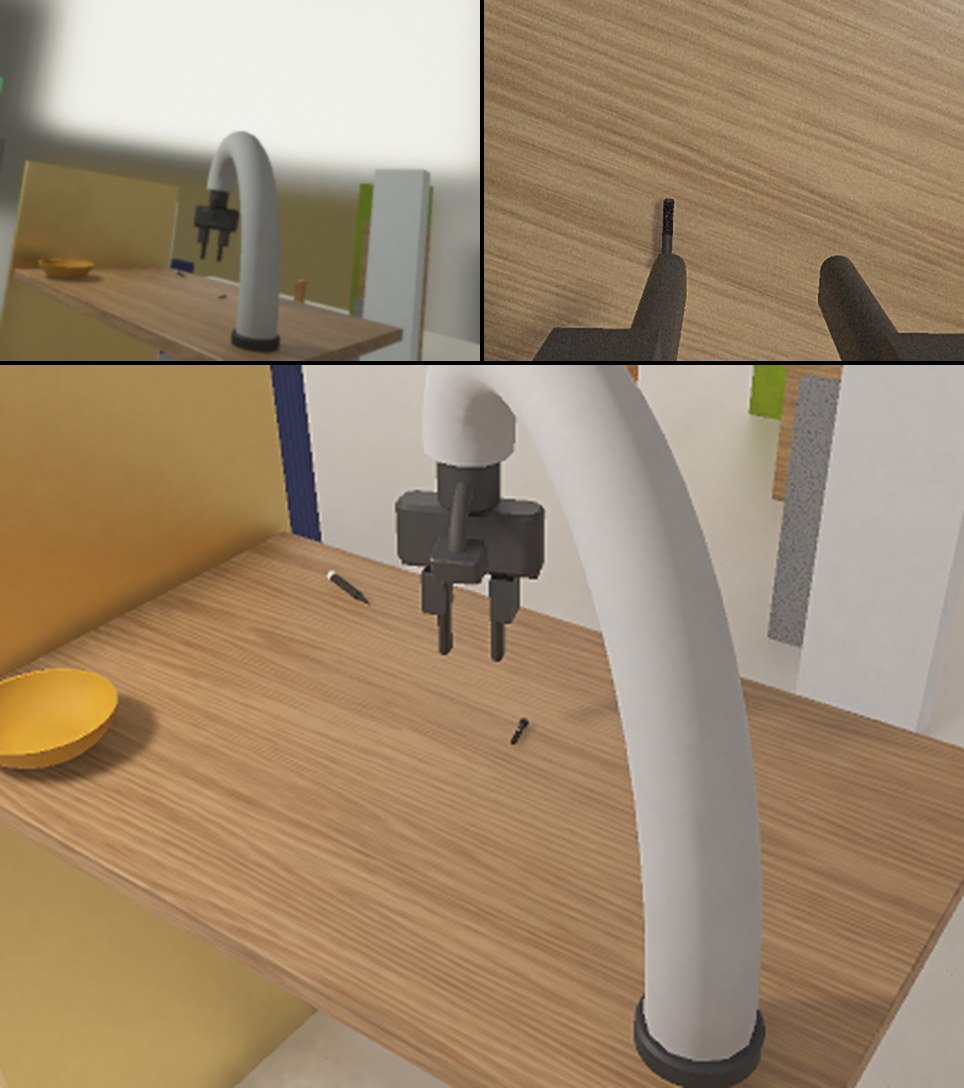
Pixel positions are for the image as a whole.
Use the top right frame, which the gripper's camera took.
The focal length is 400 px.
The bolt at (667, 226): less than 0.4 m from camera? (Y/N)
Y.
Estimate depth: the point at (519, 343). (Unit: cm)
Maybe 24 cm.
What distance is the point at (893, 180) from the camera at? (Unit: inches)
It's 9 in away.
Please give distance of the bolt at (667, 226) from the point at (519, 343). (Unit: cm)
Somewhere around 12 cm.
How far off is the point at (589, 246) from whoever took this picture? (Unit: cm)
23 cm, roughly.
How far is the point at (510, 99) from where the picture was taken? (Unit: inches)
8 in.
